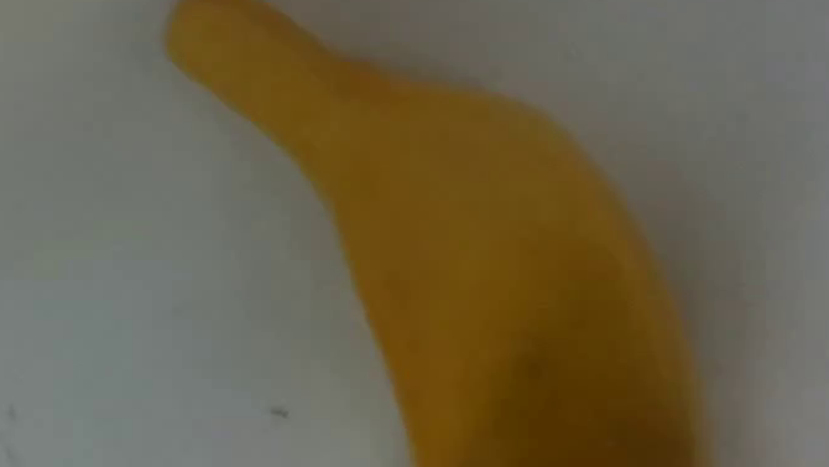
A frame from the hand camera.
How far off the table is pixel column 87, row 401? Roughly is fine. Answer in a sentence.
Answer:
Its height is 0 inches.
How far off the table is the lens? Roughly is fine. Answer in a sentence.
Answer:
It's 6 inches up.
